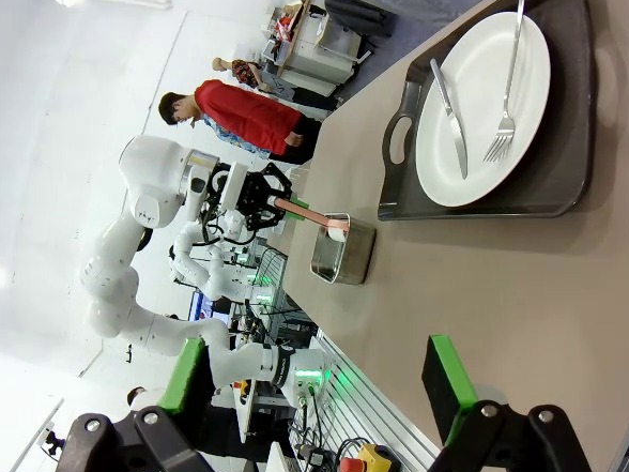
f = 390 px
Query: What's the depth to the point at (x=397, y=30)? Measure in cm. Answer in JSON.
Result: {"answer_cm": 319.4}
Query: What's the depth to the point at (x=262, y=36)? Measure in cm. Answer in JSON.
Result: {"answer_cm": 480.2}
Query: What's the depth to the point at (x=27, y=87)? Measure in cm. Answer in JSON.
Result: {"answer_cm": 387.7}
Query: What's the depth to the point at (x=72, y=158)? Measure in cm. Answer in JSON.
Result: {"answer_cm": 426.9}
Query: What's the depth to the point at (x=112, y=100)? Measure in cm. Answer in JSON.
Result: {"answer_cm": 432.5}
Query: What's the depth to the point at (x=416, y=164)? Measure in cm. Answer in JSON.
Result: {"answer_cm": 52.7}
